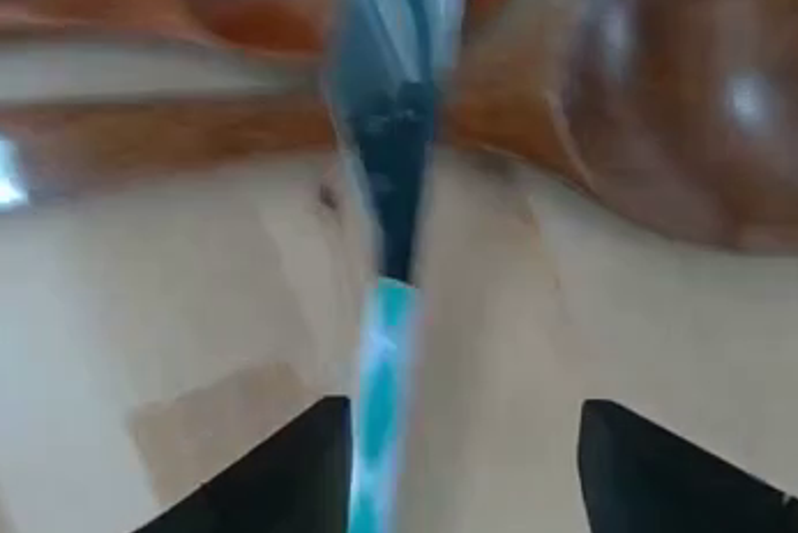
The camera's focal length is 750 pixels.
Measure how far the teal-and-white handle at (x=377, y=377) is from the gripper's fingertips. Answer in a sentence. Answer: The gap between the jaw tips and the teal-and-white handle at (x=377, y=377) is about 2.6 cm.
